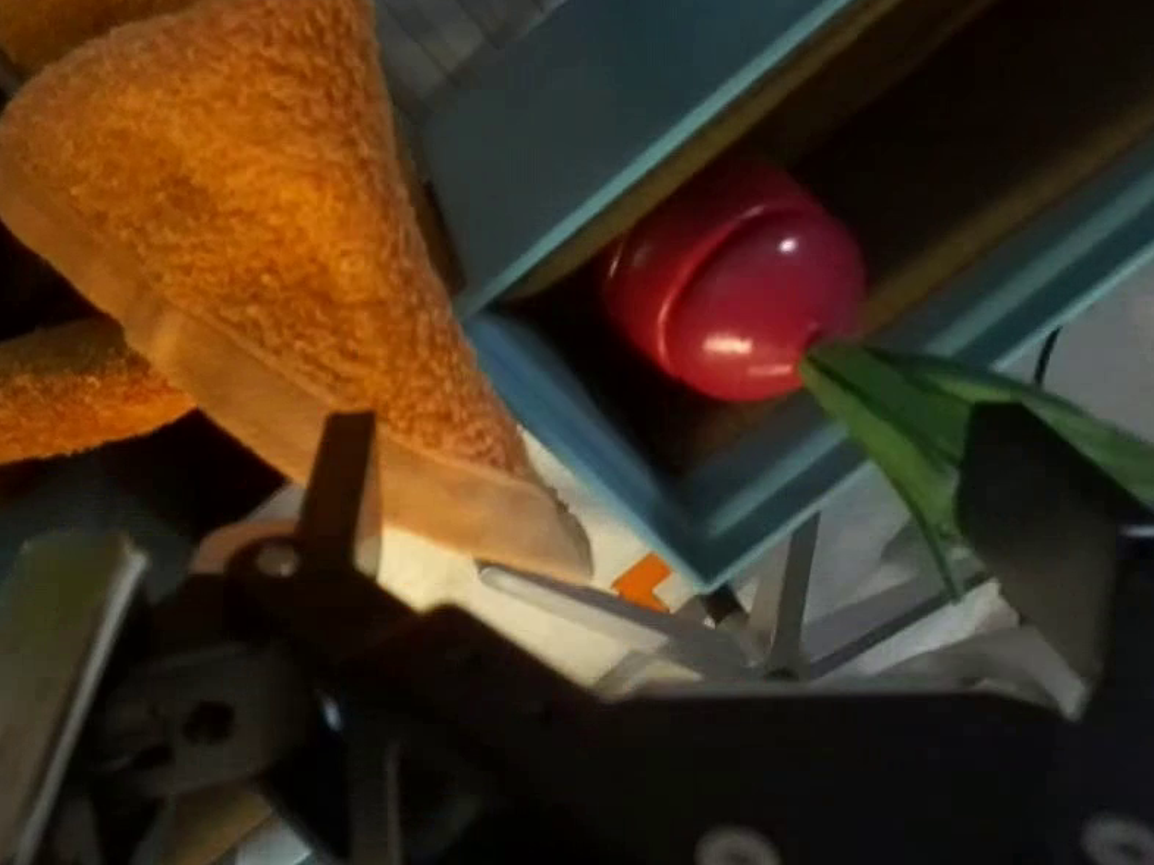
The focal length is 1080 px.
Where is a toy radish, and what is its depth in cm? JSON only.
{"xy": [742, 287], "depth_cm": 21.5}
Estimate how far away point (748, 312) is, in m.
0.215
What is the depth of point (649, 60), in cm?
21.3
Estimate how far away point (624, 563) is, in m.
0.410
